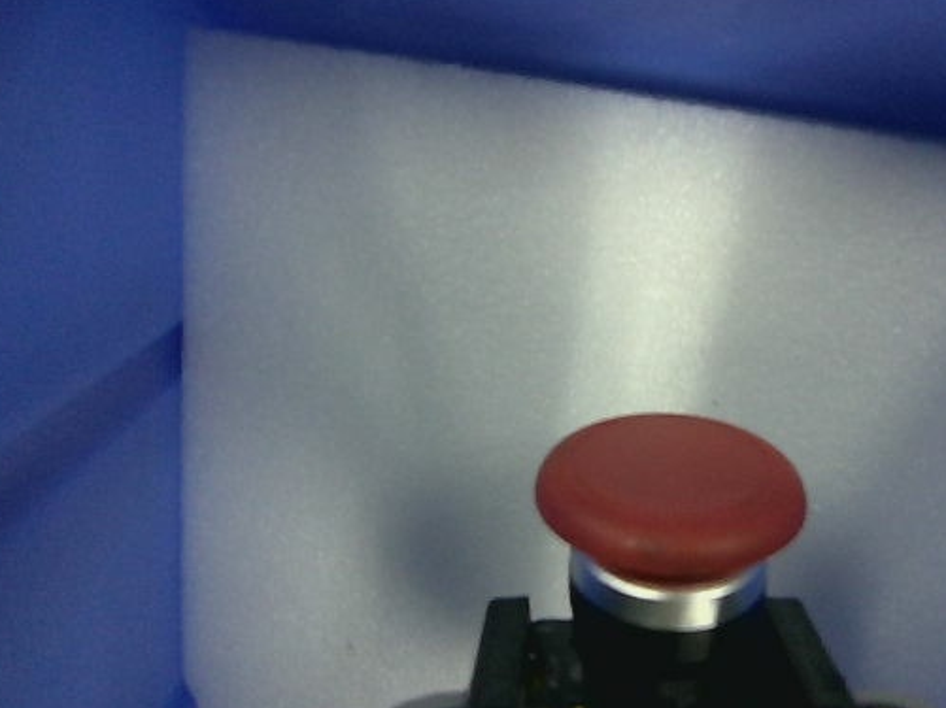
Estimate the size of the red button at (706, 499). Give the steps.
Actual size ~ 4.1 cm
Edges: (537, 499), (805, 499)
Size in pixels = 805 - 537 = 268 px
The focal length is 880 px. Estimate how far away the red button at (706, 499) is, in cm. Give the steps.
Depth = focal length * actual size / size in pixels = 880 * 4.1 / 268 = 13.5 cm
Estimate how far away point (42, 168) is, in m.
0.114
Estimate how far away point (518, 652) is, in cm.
13.6
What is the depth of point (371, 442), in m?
0.170
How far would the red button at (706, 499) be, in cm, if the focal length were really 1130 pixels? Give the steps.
Depth = focal length * actual size / size in pixels = 1130 * 4.1 / 268 = 17.3 cm
